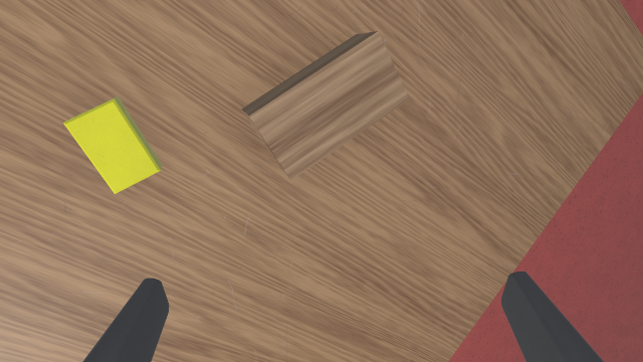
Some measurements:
From the viewpoint, the point at 526,107 is farther than the point at 169,52 by approximately 3.6 inches.
distance from the point at 473,3 to the point at 78,73 is roughly 9.9 inches
Seen from the camera, the point at 275,208 lies at a depth of 10.6 inches.
